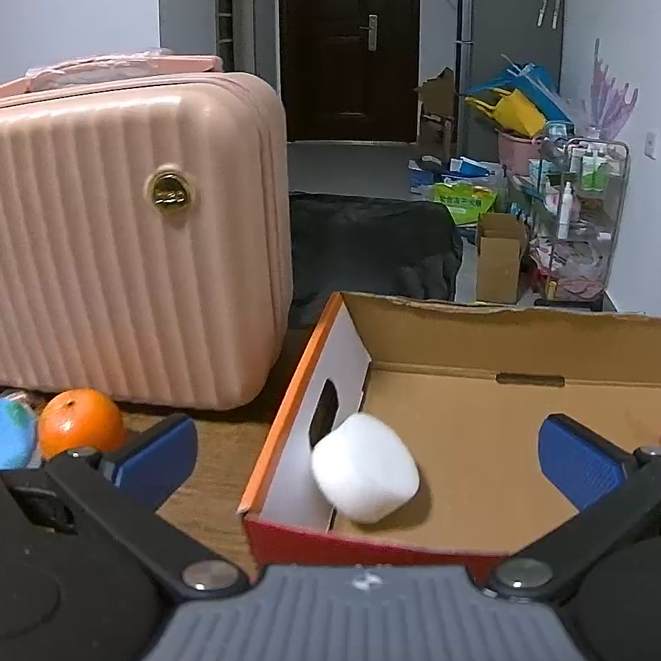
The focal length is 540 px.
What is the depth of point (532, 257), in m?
2.136
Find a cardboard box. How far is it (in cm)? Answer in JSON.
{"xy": [465, 383], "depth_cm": 43.3}
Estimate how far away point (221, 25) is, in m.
3.236
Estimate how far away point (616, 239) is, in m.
1.903
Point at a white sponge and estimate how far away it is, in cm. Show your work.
Pixel: (365, 470)
Opposite edges: (332, 430), (396, 509)
Apparent size = √((396 - 332)² + (509 - 430)²) = 102 px
Physical size ≈ 5.9 cm
Depth = focal length × physical size / apparent size = 540 × 5.9 / 102 = 31.2 cm
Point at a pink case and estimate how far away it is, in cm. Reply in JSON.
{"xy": [67, 269], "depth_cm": 32.5}
